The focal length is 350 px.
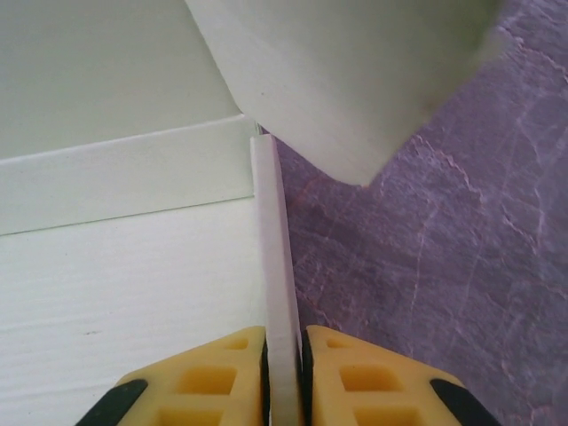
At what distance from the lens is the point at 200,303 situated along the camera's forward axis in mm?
126

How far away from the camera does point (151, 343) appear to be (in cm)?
12.6

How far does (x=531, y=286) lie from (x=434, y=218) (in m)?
0.04

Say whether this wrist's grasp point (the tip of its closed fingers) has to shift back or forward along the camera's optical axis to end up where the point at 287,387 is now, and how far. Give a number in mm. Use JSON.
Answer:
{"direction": "back", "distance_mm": 22}

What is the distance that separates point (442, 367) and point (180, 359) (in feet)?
0.30

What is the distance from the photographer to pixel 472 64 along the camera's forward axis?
124 mm

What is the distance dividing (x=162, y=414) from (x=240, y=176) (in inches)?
2.89

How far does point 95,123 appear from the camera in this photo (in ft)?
0.44

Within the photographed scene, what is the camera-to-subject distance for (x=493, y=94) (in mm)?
122

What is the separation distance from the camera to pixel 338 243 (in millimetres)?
124

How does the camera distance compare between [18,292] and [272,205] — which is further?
[18,292]

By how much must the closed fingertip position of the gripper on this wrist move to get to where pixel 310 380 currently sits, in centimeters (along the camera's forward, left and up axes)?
(-2.0, -0.4, -0.1)

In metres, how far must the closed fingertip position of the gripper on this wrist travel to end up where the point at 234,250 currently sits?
0.04

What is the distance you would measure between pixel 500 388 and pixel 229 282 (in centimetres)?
9.9

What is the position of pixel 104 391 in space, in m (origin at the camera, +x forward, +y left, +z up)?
(0.125, 0.067, -0.066)

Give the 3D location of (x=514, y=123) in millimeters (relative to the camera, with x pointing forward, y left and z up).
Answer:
(121, -80, 30)

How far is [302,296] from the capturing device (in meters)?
0.12

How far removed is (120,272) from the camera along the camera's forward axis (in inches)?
5.07

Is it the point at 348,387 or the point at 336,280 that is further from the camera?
the point at 336,280

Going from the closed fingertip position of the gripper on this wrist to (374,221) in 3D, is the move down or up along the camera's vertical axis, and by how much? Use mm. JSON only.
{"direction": "up", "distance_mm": 31}

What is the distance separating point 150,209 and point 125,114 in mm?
40

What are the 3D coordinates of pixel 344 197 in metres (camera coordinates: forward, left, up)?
(0.124, -0.020, 0.005)

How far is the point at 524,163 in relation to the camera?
0.393 feet

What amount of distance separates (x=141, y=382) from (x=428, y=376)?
5.2 cm
